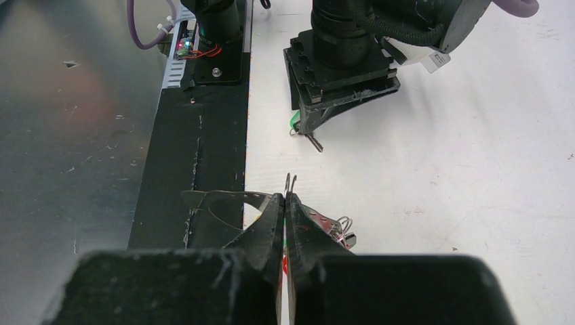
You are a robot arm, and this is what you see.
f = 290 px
depth reading for pixel (451, 27) = 6.5 in
depth reading for pixel (427, 236) = 12.7 in
depth reading for pixel (170, 141) = 15.0 in
depth reading for pixel (85, 114) = 15.9 in
depth reading for pixel (103, 277) = 1.2 in
depth reading for pixel (218, 185) = 13.9 in
pixel (30, 296) z-depth = 11.9 in
real distance pixel (103, 277) to pixel (451, 27) = 7.7 in
